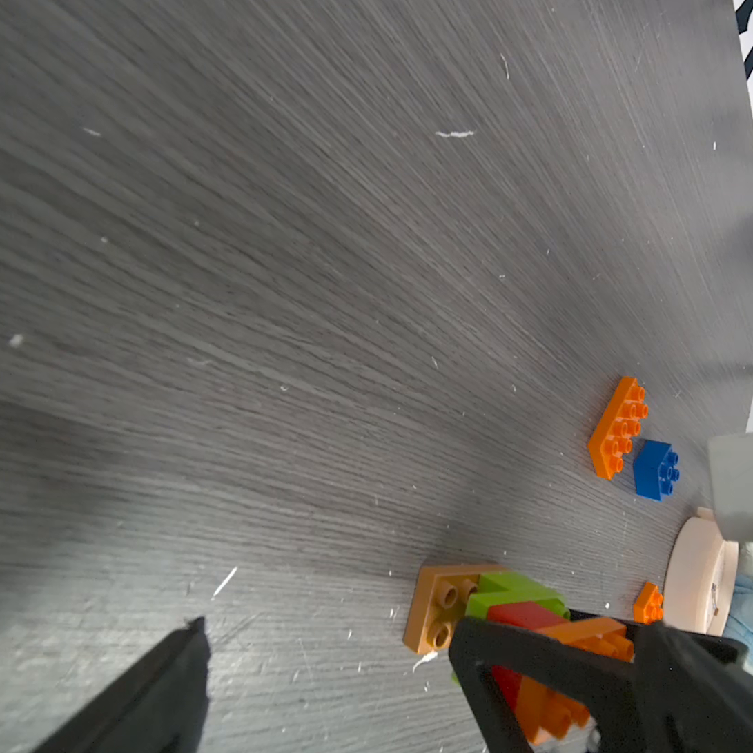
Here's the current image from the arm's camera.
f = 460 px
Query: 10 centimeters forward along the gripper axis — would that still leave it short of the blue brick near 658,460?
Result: yes
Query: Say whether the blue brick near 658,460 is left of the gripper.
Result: no
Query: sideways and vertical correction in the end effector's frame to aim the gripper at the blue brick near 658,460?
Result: right: 19.4 centimeters and down: 11.9 centimeters
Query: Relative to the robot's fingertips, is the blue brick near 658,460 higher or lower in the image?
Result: higher
